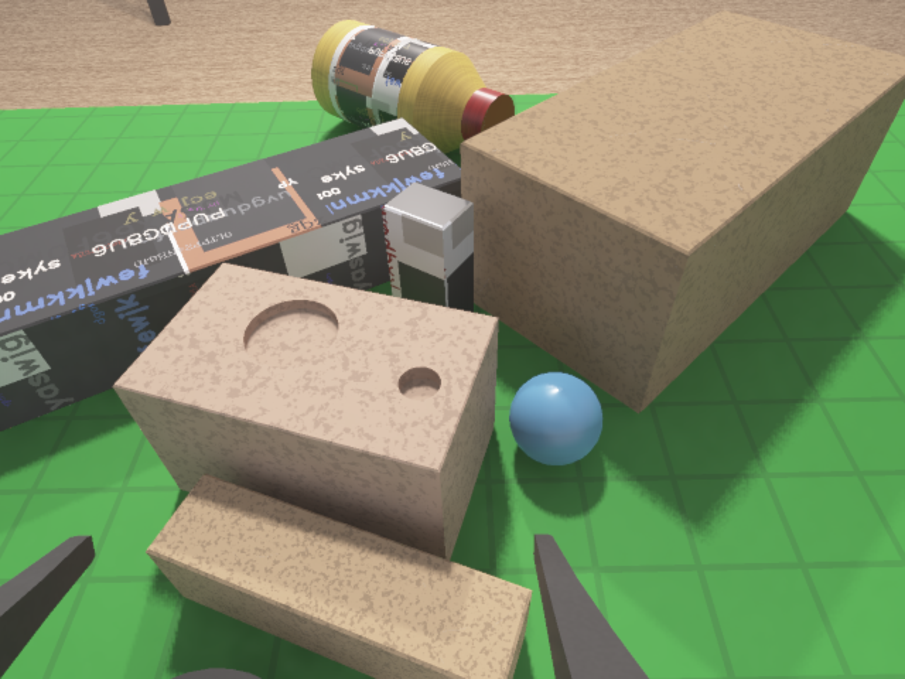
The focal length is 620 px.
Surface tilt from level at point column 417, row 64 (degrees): 26
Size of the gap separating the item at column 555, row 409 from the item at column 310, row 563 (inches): 1.9
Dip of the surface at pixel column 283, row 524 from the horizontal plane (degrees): 0
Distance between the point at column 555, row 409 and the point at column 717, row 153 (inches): 4.1
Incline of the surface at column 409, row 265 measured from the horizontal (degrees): 90
